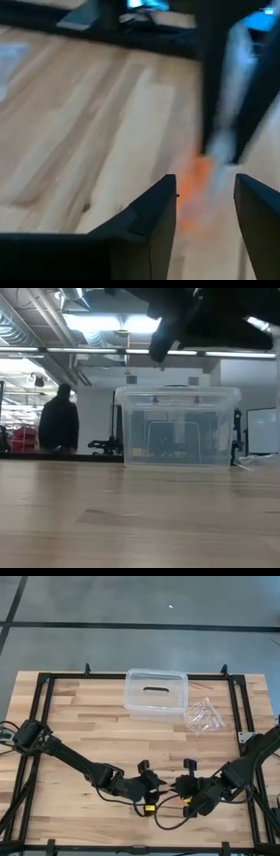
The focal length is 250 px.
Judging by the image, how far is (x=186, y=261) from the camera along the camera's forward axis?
0.657 ft

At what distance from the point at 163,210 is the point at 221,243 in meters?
0.165

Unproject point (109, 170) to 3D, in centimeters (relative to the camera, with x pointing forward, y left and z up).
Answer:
(26.3, 3.0, -3.1)

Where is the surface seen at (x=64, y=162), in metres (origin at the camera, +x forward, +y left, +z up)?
(0.271, 0.076, -0.023)

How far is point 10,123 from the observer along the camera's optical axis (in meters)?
0.308

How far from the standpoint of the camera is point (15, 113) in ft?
1.052

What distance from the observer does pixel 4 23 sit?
1.546 ft

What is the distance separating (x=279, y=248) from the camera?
0.060 metres

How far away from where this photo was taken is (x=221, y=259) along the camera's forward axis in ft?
0.656

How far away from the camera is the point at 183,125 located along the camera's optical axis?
308 mm

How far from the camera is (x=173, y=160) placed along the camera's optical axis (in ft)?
0.893

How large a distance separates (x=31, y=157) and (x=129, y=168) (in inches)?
3.99

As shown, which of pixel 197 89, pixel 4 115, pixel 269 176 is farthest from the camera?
pixel 197 89

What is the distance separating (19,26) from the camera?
46.7cm

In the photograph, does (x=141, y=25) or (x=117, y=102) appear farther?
(x=141, y=25)

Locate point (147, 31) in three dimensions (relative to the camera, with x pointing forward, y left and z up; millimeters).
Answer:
(436, -14, 186)

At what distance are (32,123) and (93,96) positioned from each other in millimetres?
82

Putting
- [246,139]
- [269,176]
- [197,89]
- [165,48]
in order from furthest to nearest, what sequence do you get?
[165,48] > [197,89] > [269,176] > [246,139]

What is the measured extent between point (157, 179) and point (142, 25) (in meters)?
0.308

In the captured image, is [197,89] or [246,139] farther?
[197,89]

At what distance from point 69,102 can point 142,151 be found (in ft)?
0.403

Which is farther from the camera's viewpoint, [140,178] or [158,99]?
[158,99]

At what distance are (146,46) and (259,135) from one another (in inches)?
9.40
